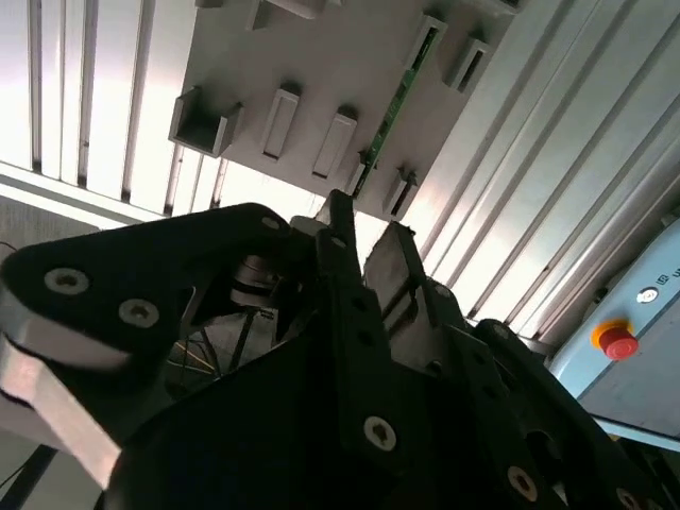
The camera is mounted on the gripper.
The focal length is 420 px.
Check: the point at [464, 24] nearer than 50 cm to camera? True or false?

true

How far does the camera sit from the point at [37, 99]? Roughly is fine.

34 cm

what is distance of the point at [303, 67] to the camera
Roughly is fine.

31 cm

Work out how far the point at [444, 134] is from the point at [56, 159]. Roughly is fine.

34 cm

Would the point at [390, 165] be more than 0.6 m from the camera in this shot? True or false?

false

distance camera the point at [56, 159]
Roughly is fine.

37 cm

